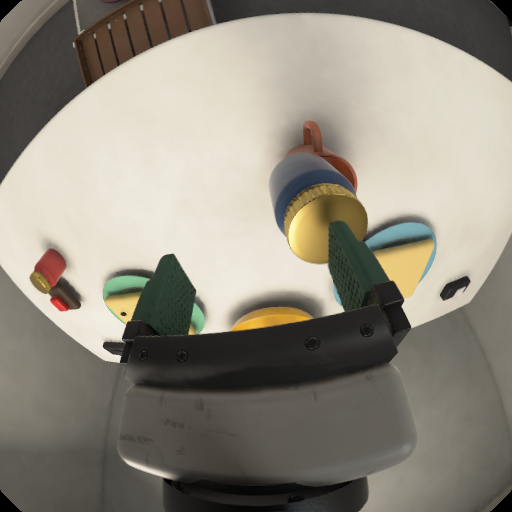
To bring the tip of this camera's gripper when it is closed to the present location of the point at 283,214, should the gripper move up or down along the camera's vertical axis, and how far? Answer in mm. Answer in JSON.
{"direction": "up", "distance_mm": 37}

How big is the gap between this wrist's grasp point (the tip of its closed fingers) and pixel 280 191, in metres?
0.069

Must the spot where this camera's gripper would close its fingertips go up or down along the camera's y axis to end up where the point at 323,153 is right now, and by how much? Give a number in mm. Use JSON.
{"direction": "up", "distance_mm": 116}

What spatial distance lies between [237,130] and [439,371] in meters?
2.813

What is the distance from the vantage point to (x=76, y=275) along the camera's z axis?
1.403 feet

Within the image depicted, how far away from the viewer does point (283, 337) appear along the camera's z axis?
62 millimetres

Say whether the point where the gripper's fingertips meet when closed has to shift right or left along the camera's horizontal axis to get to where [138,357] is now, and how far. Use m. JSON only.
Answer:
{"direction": "left", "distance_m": 0.044}

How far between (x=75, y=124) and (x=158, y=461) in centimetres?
42.0

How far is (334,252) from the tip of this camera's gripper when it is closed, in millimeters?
49

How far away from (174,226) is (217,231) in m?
0.079

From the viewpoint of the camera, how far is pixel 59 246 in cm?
36.0

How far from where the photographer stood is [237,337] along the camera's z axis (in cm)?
6.5

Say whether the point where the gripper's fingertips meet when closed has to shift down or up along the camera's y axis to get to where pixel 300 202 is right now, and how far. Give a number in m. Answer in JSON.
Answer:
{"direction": "up", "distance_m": 0.040}

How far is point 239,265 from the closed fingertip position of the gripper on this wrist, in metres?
0.290

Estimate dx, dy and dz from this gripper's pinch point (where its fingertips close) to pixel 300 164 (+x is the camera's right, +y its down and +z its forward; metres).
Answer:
(0.040, -0.083, 0.038)

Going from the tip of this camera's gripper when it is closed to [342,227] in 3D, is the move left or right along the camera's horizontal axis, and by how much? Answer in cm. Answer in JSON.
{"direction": "right", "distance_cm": 4.8}

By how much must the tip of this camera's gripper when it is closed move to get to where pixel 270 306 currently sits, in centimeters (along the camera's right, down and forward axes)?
(3.8, 12.5, 38.6)

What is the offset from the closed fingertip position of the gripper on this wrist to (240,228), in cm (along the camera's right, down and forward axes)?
(-2.6, -5.1, 23.0)

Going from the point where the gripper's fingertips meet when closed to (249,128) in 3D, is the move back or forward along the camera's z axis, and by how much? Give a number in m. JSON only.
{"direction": "forward", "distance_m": 0.120}

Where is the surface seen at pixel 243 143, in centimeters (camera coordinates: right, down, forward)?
(-1.8, -15.9, 26.5)
